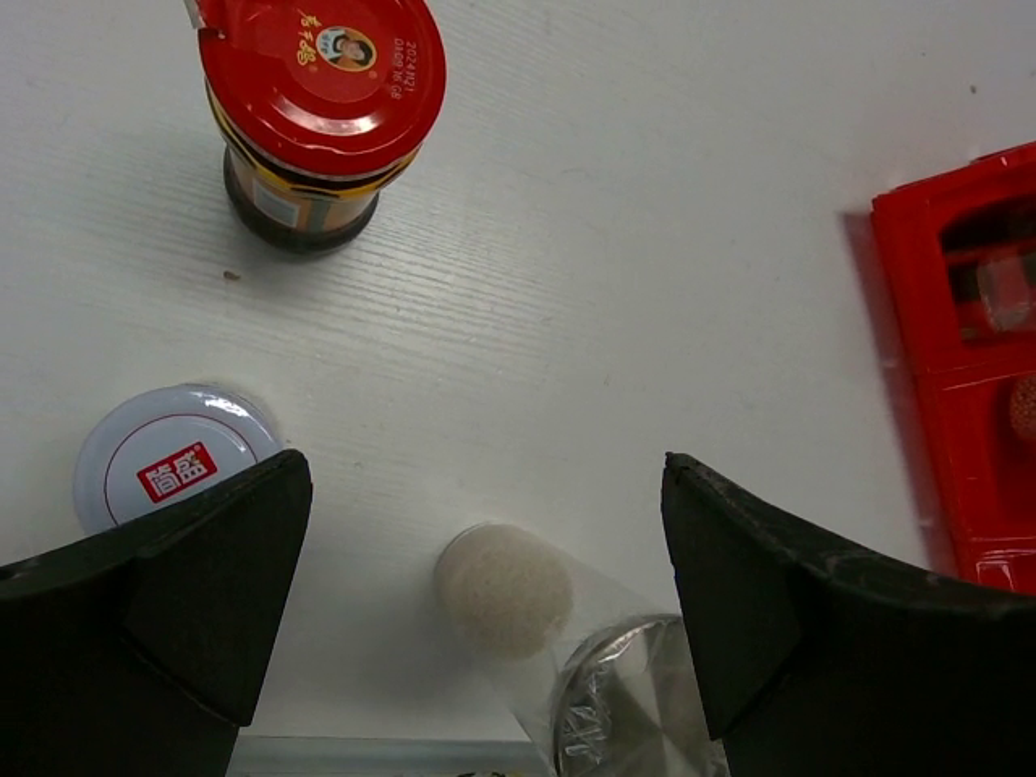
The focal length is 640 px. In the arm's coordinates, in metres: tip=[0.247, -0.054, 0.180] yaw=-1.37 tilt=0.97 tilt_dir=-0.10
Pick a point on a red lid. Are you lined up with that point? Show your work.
Red lid: at (332, 84)
Where the gripper would land if lowered straight down: (356, 434)
Gap right in the image ~ -0.031 m
Gap up in the image ~ 0.100 m
Image right, in the arm's axes = (cos(yaw), sin(yaw)) = (cos(-1.37), sin(-1.37)) = (0.199, -0.980)
Image up, in the arm's axes = (-sin(yaw), cos(yaw)) = (0.980, 0.199)
Move = gap right * image right + gap up * image up = -0.031 * (0.199, -0.980) + 0.100 * (0.980, 0.199) = (0.092, 0.050) m
Target = tip + move = (0.247, -0.054) + (0.092, 0.050) = (0.339, -0.004) m
Length of the move = sqrt(0.092**2 + 0.050**2) = 0.105 m
Lined up (within 0.02 m)? 0.105 >= 0.02, so no
